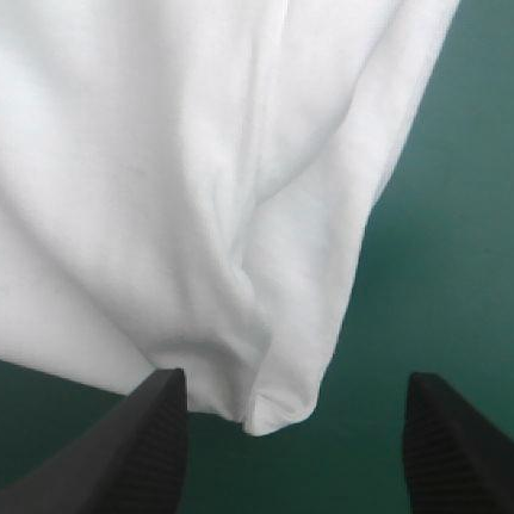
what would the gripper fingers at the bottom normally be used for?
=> They're normally used to grasp and hold objects.
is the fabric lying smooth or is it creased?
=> It's creased, with soft folds running through it.
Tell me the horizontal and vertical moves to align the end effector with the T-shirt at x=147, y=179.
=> The planar move that aligns the end effector with the T-shirt at x=147, y=179 is 0.036 metres left and 0.040 metres up.
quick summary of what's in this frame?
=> A rumpled piece of white cloth lies on a dark green surface, with two blurry dark gripper fingers at the bottom edge.
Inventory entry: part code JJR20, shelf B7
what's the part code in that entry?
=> The part code is JJR20.
